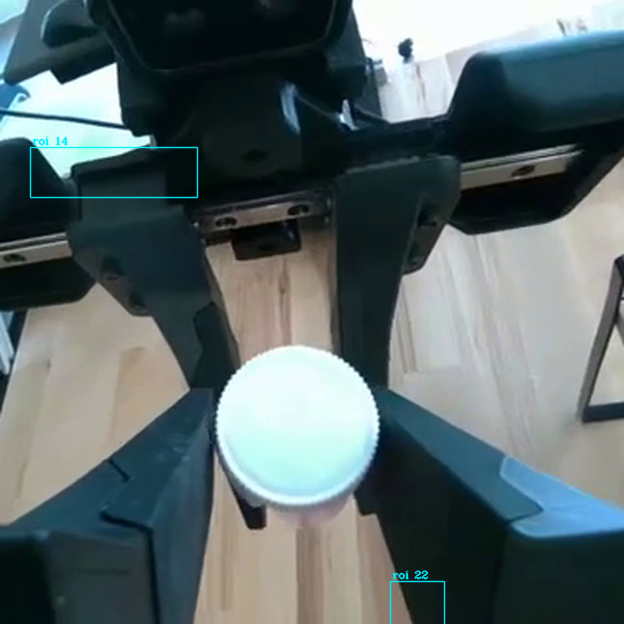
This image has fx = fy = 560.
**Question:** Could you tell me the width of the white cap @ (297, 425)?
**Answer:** 2.6 cm

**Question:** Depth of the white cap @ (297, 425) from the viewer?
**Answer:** 8.8 cm

